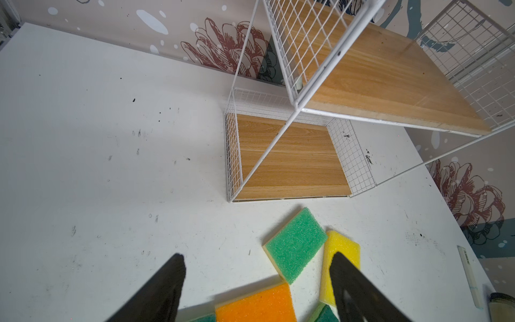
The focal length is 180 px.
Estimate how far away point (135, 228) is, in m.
0.270
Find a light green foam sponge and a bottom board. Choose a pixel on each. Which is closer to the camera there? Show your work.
Light green foam sponge: pixel (292, 247), depth ≈ 32.0 cm
Bottom board: pixel (299, 171), depth ≈ 41.0 cm
Compare the depths: 32.0 < 41.0
Closer to the camera: light green foam sponge
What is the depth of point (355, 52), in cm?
21.3
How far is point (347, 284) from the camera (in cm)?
7.7
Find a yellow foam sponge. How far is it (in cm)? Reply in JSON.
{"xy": [338, 243], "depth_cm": 35.5}
